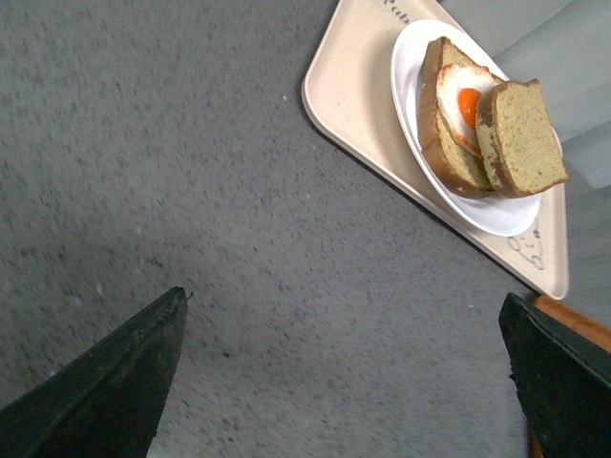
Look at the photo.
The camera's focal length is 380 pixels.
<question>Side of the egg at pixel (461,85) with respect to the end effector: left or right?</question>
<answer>Right.</answer>
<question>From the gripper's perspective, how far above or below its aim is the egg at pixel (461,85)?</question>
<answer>12 mm up.</answer>
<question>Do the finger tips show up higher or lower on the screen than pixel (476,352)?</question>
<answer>Higher.</answer>
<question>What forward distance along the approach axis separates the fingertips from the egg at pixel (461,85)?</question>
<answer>289 mm.</answer>
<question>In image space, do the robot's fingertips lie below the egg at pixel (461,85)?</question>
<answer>Yes.</answer>
